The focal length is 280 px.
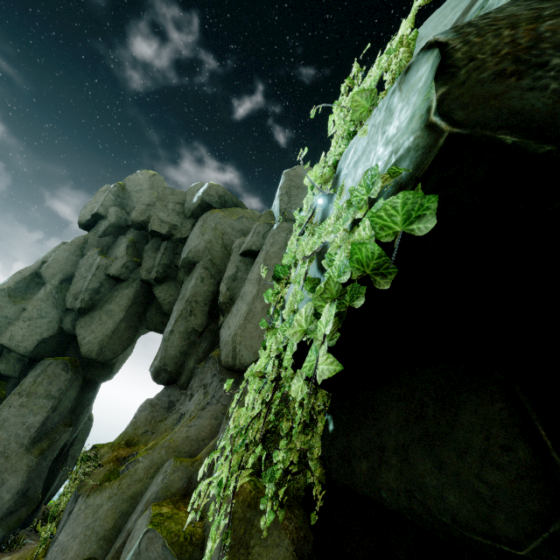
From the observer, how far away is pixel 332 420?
381 cm

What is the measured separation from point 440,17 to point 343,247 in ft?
8.47

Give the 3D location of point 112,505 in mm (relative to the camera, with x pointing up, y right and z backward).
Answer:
(-4985, -3708, -6195)

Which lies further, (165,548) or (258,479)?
(258,479)

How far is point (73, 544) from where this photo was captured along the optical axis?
5805 millimetres

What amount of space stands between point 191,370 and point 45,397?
289 inches

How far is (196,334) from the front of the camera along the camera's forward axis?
1036 cm

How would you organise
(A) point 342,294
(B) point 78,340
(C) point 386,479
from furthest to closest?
(B) point 78,340, (C) point 386,479, (A) point 342,294

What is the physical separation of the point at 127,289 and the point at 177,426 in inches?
325

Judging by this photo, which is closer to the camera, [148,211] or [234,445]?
[234,445]

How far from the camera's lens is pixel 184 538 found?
409 centimetres

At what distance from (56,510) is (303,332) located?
31.9ft

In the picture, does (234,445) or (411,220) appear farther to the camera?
(234,445)

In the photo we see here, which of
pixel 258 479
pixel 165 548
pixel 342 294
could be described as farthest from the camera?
pixel 258 479

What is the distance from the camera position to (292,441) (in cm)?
450

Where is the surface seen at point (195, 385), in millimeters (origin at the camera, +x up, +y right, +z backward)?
(-3507, -2808, -9312)

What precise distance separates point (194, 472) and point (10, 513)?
9.99 m

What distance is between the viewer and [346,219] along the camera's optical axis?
1262mm

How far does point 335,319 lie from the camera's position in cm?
97

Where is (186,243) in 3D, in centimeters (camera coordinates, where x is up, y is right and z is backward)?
(166, -427, -1283)

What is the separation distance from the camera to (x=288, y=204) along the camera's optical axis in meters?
10.6

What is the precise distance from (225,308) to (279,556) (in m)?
6.75

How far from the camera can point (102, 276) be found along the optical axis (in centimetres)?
1398
